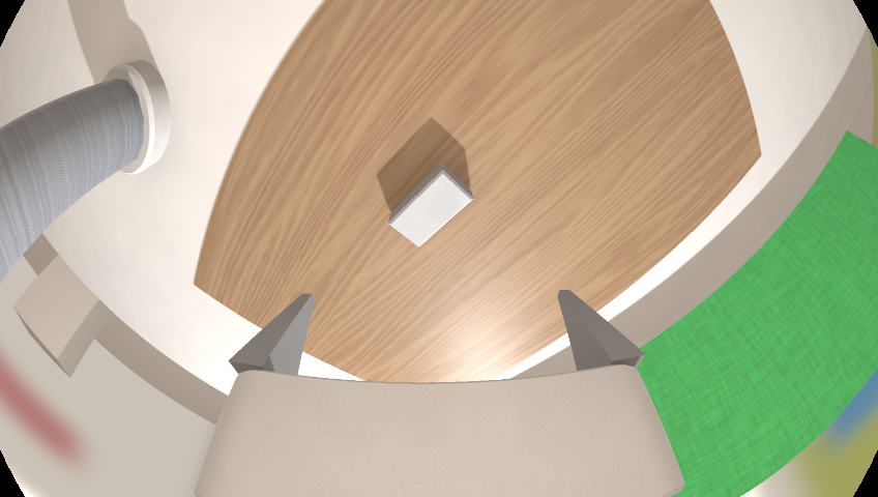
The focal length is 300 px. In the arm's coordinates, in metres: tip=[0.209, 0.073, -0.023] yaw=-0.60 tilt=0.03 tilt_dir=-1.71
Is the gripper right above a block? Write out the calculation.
Block: at (431, 205)
Where the gripper would land: (433, 214)
Error right in the picture ≈ -0.001 m
Error up in the picture ≈ 0.005 m
Picture right, in the arm's axes = (cos(yaw), sin(yaw)) = (cos(-0.60), sin(-0.60)) = (0.825, -0.565)
Picture up, in the arm's axes = (-sin(yaw), cos(yaw)) = (0.565, 0.825)
Move = error right · picture right + error up · picture up = -0.001 · (0.825, -0.565) + 0.005 · (0.565, 0.825) = (0.002, 0.005) m
Target = tip + move = (0.209, 0.073) + (0.002, 0.005) = (0.211, 0.078) m
Distance to move = √(0.002² + 0.005²) = 0.005 m
Lined up (within 0.02 m)? 0.005 < 0.02, so yes
